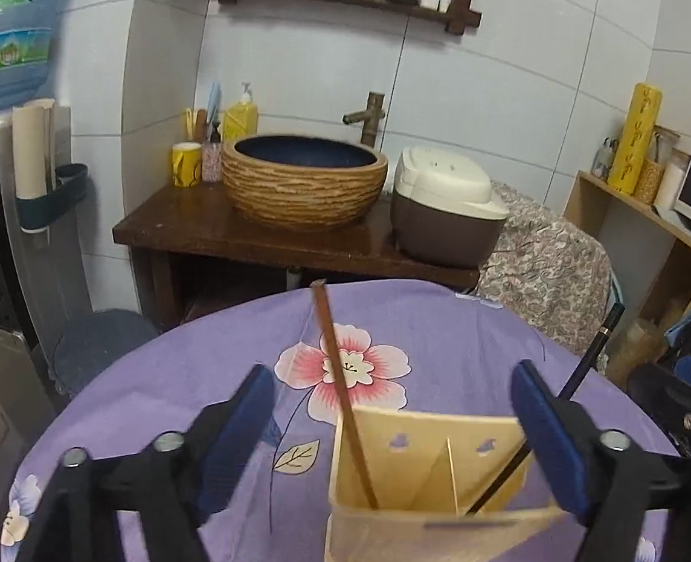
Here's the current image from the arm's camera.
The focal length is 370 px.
Looking through the camera, pixel (310, 54) is about 35.9 inches away.
The distance between the camera and pixel (389, 431) comes out to 8.5 inches.
The depth of pixel (220, 262) is 42.9 inches.
